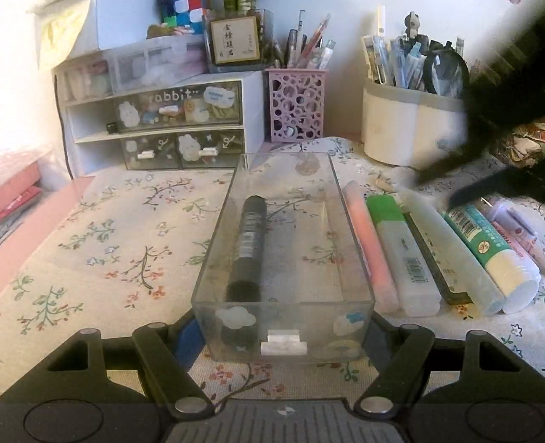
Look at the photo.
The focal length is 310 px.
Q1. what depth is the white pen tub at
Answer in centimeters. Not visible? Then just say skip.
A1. about 29.2 cm

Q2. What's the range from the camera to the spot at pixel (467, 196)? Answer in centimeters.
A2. about 14.9 cm

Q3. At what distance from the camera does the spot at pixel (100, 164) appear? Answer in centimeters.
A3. about 35.2 cm

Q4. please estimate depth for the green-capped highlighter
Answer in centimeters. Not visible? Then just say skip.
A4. about 18.4 cm

